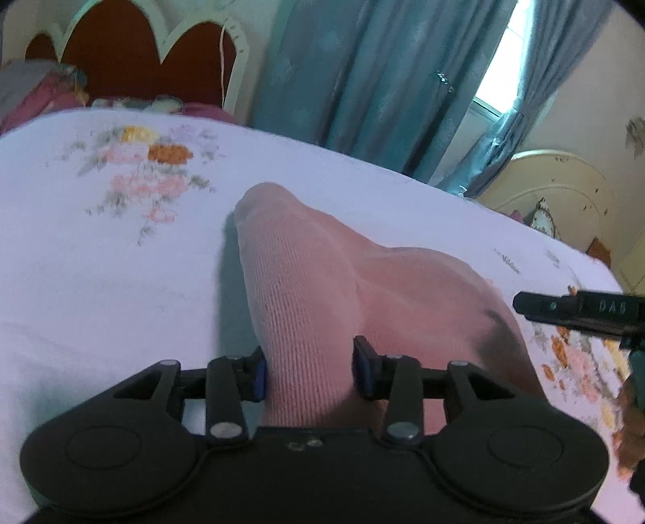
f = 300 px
Which of the white flowered bedsheet @ (100,262) or the cream furniture panel @ (564,189) is the shorter distance from the camera? Format: JSON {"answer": "white flowered bedsheet"}
Distance of the spot at (309,439) from the lens (millimeters)? Format: JSON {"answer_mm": 58}
The spot at (218,390) or the spot at (288,387): which one is farther away from the camera? Format: JSON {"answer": "spot at (288,387)"}
Pick the farther one: the spot at (213,351) or the spot at (371,70). Format: JSON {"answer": "spot at (371,70)"}
